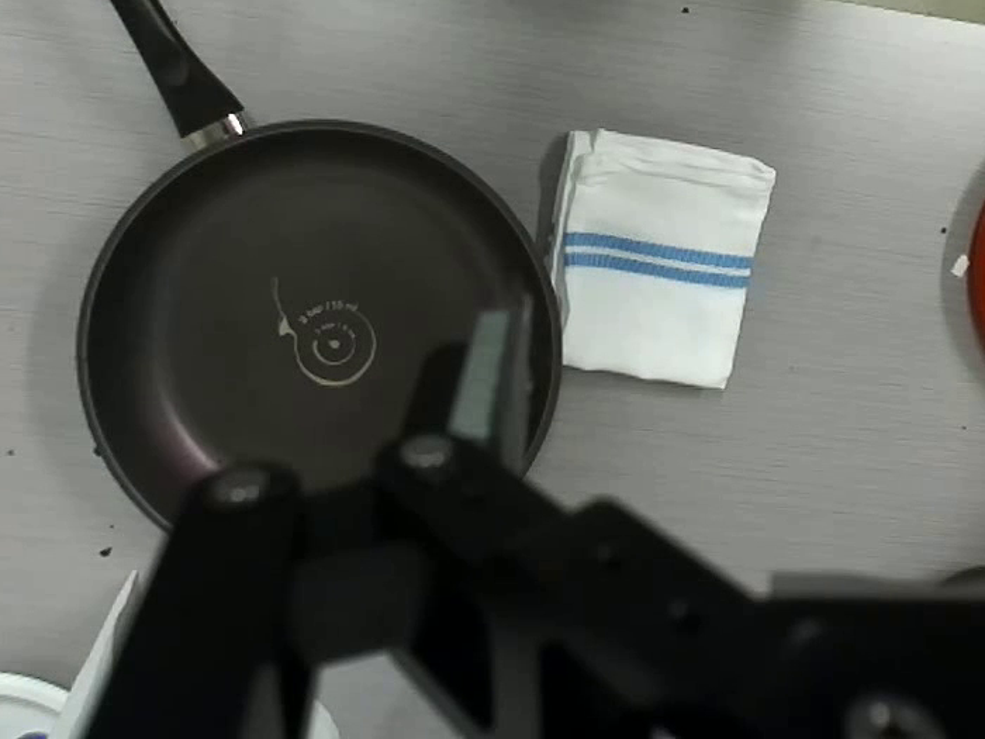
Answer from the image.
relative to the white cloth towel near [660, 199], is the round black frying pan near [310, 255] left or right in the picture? Left
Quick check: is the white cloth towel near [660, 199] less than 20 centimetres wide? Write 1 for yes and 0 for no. 1
